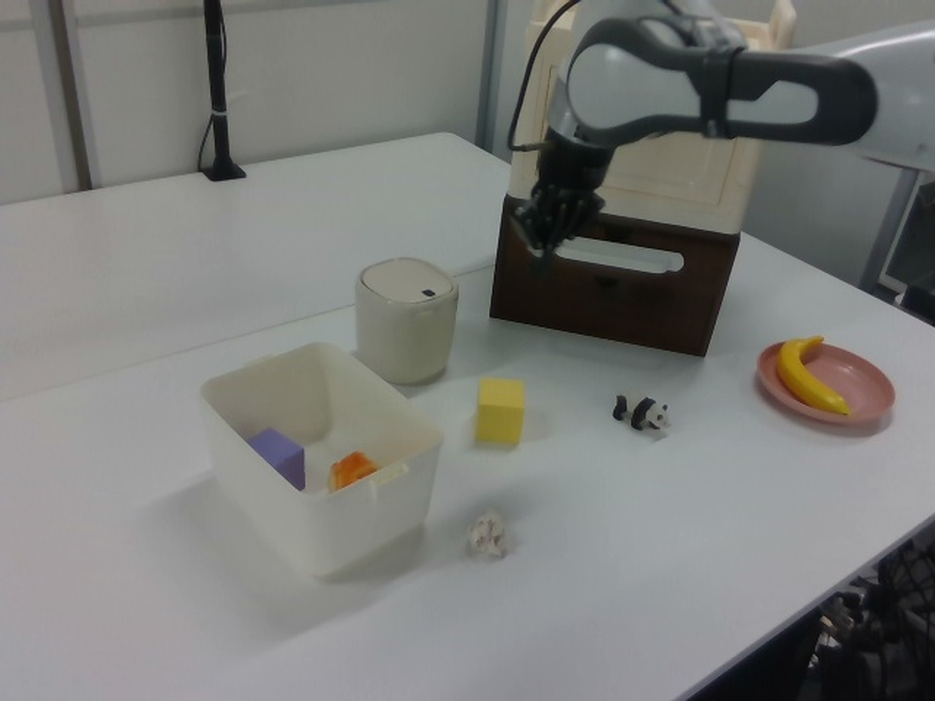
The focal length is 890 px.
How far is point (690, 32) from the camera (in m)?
0.753
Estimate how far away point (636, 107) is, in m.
0.718
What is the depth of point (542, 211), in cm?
95.1
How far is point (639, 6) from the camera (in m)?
0.795
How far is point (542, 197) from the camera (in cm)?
93.5
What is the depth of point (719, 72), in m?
0.671
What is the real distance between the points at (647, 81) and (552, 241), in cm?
31.5
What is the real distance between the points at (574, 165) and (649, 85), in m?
0.203
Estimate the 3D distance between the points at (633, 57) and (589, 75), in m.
0.040
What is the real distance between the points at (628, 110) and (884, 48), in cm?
18.9
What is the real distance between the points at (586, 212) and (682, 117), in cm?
30.5
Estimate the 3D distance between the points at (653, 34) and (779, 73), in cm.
12.3
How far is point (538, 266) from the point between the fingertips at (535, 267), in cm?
1.9
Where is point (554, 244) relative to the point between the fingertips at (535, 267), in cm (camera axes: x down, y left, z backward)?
-2.4, -1.9, 2.8
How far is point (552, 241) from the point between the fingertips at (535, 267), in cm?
4.3
